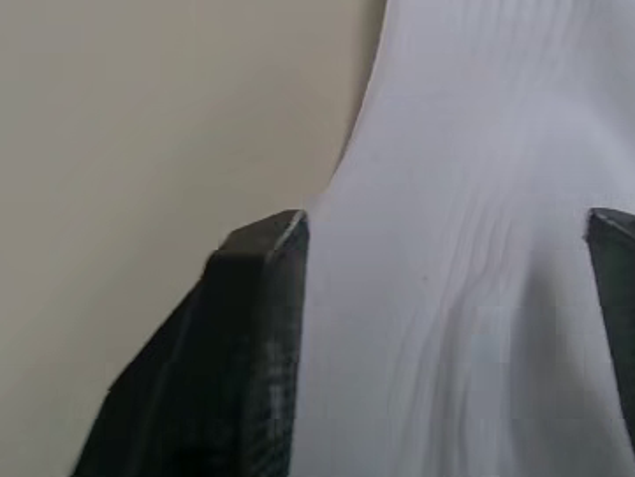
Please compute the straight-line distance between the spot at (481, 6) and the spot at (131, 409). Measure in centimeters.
11.4 centimeters or so.
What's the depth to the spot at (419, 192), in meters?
0.125 meters, roughly.
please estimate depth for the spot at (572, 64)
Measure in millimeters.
It's 130 millimeters away.
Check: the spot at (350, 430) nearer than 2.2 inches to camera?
No.
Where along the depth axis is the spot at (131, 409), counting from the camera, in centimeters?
Somewhere near 6.5 centimeters.
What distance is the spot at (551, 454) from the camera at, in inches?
Roughly 3.9 inches from the viewpoint.
